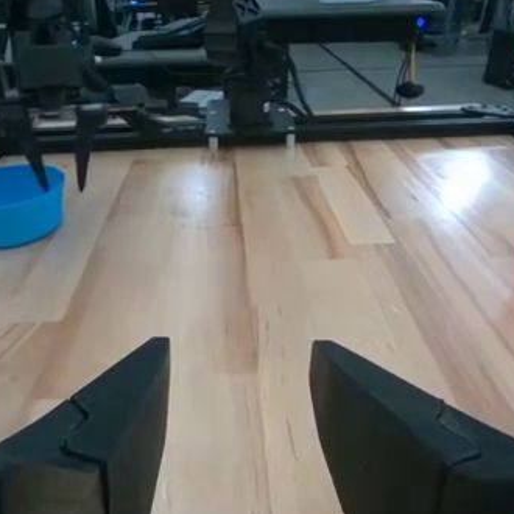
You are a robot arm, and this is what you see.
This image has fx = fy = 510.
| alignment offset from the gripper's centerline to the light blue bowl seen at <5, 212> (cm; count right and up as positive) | -19.0, -5.5 |
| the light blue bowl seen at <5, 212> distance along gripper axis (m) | 0.349 |
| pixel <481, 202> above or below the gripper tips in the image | above |
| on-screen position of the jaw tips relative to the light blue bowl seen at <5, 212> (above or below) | below |
